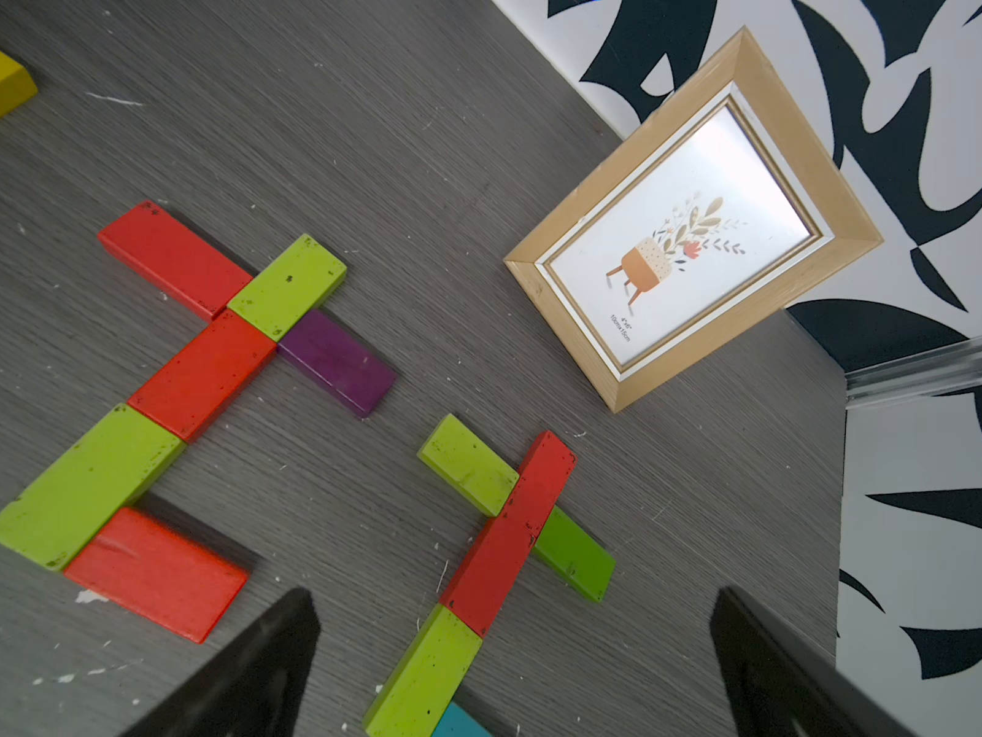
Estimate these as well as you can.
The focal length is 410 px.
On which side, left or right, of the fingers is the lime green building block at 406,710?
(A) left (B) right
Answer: (A)
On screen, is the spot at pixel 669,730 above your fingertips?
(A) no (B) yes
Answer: (A)
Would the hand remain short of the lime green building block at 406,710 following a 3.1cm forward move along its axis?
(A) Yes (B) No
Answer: (A)
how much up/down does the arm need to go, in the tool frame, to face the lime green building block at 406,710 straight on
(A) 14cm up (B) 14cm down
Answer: (B)
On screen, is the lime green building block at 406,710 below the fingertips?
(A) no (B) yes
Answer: (B)
